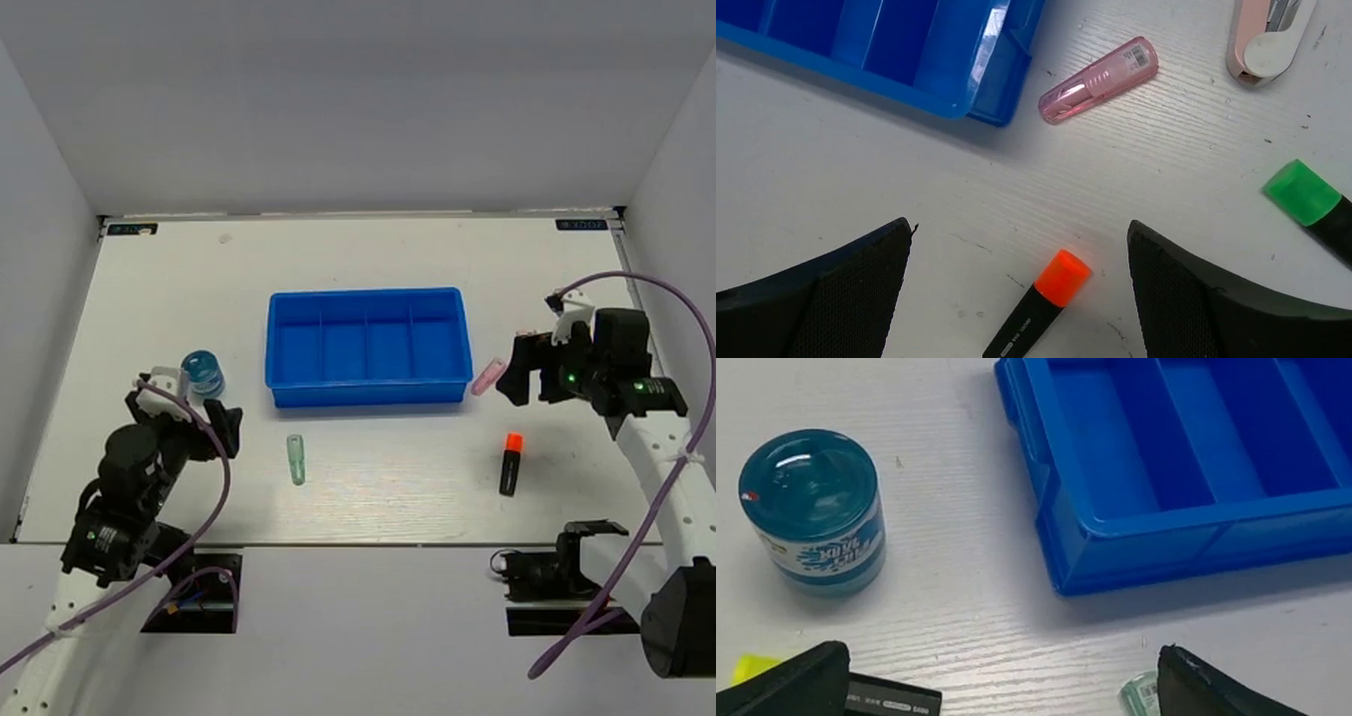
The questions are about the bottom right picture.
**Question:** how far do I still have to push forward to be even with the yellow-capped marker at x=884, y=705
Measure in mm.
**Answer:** 53 mm

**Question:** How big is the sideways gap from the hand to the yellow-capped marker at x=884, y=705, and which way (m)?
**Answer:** left 0.064 m

